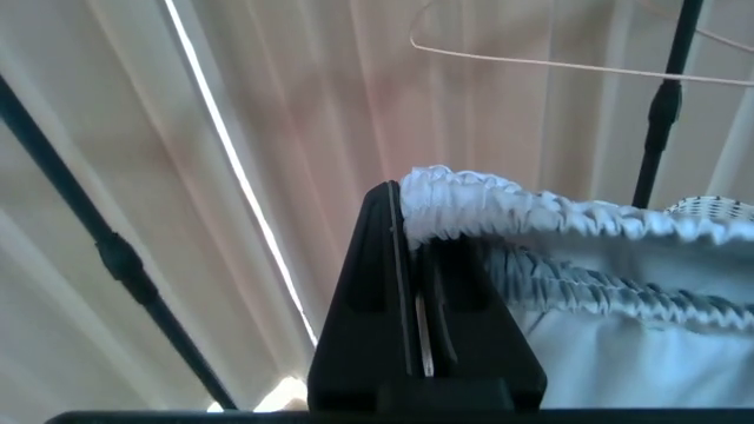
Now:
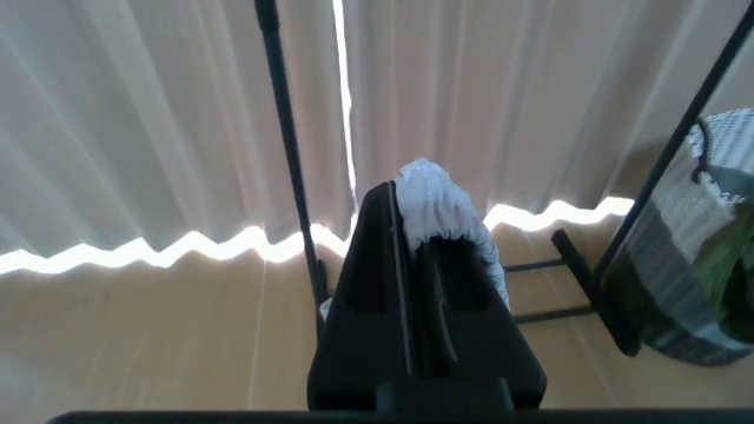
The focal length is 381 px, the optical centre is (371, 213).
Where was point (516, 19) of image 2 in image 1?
[438, 157]
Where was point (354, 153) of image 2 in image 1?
[308, 302]
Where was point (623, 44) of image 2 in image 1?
[552, 155]
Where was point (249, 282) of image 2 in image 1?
out of view
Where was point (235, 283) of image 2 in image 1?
out of view
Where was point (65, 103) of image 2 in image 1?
out of view
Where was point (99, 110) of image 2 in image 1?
[34, 317]
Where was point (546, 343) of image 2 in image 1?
out of view
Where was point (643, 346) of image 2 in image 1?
out of view
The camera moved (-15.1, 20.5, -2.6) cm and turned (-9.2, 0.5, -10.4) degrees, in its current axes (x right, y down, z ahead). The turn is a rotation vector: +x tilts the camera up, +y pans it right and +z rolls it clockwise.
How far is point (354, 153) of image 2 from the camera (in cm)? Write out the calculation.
Match in image 1: (308, 302)
Lens distortion: small
Without the rotation = (308, 302) rotated by (9.2, -0.5, 10.4) degrees = (297, 227)
Shift in y = 227 - 153 = 74 px
Pixels from centre = 227 - 213 = 14 px
Depth = (focal length * move down - pixels from centre * move ahead) / shift = (381 * 20.5 - 14 * (-2.6)) / 74 = (7810.5 - (-36.4)) / 74 = 7846.9 / 74 = 106.0 cm
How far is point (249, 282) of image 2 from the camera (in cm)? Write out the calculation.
Match in image 1: out of view, so can't triangulate
Depth ~ 118.3 cm
